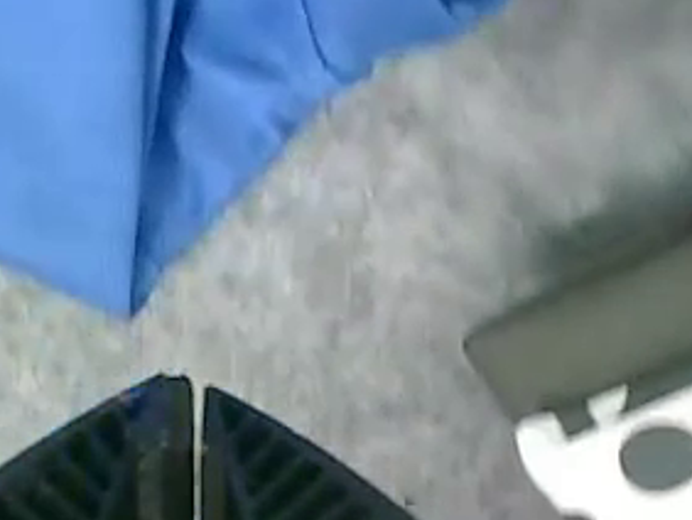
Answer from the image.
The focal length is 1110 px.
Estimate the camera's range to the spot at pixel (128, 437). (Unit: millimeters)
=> 121 millimeters
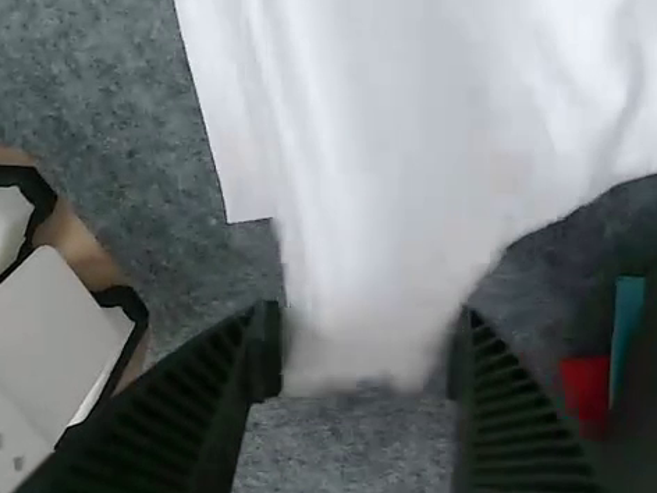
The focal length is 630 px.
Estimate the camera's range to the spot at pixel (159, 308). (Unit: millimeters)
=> 234 millimeters
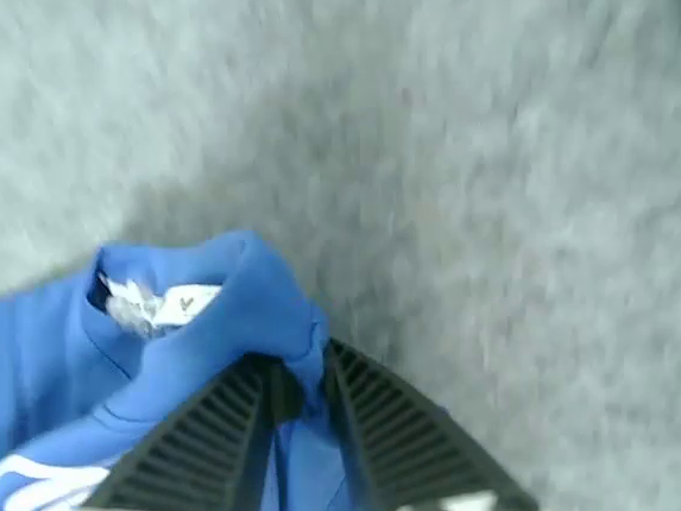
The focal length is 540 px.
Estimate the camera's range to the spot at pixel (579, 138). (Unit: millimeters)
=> 188 millimeters
